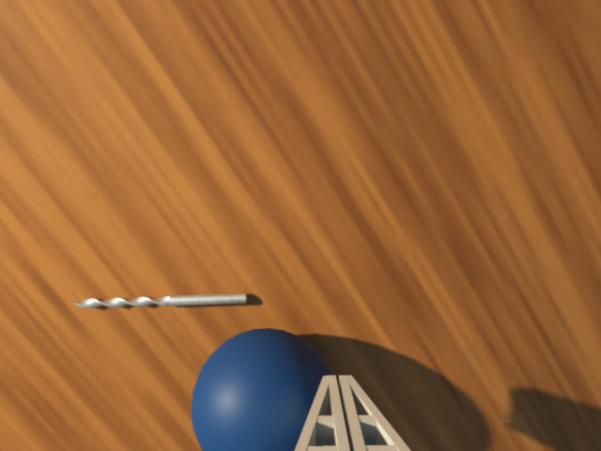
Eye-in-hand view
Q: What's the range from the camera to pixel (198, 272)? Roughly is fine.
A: roughly 6 in
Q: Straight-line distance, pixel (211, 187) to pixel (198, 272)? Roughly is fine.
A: roughly 1 in
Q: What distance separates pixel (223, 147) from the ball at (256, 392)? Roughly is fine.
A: roughly 3 in
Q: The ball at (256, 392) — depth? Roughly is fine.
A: roughly 4 in
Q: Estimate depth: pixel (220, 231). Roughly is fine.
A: roughly 5 in
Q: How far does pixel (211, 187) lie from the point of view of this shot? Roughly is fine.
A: roughly 5 in
